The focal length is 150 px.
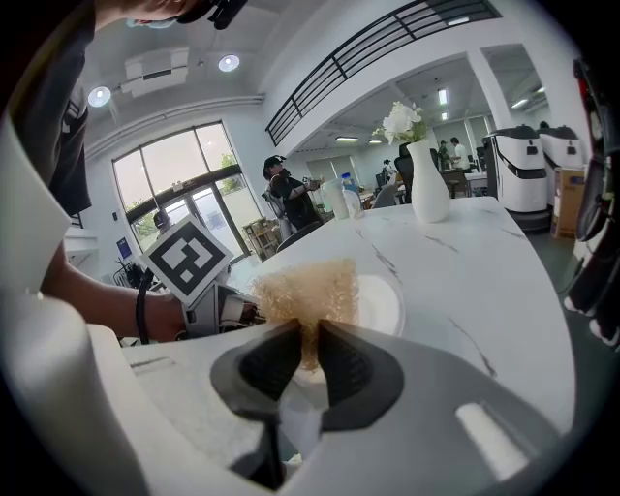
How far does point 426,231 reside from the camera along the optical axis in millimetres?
296

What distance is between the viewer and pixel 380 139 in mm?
4503

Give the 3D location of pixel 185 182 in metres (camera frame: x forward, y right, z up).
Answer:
(3.007, -3.365, 1.708)

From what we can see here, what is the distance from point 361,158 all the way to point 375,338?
6.424 m

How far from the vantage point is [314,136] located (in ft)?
11.407

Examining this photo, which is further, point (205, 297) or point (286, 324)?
point (205, 297)

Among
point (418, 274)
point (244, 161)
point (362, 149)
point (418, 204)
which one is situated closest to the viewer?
point (418, 274)

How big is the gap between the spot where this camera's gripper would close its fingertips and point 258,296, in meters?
0.037

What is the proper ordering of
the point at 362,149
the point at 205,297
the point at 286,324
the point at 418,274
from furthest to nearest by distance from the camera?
1. the point at 362,149
2. the point at 418,274
3. the point at 205,297
4. the point at 286,324

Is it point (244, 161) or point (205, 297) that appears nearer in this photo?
point (205, 297)

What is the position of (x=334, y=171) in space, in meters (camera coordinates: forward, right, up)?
(5.074, 0.882, 2.781)

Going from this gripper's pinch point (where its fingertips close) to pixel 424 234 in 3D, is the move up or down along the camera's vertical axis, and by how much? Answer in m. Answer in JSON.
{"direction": "up", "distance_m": 0.079}

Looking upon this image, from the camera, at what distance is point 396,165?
4.881 feet

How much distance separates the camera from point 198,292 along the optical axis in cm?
10.9

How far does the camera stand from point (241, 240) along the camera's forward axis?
3947 millimetres

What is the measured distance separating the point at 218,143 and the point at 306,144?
2692 mm

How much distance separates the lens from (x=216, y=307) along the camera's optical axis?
0.121m

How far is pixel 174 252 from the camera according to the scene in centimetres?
10.6

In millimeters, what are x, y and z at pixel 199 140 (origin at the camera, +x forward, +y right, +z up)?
(3055, -3256, 3065)

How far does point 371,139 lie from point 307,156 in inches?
99.24

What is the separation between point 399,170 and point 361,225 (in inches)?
61.31

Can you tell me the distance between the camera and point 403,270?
22.0 cm

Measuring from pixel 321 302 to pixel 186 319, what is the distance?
4.98 inches

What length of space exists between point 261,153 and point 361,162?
375.6cm

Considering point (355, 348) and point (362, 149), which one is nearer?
point (355, 348)

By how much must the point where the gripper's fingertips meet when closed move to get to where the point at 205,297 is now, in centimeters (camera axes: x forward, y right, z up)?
(0.8, -9.1, 0.5)

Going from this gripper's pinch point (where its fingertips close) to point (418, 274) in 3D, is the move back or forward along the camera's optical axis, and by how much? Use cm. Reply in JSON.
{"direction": "forward", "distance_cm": 8.9}
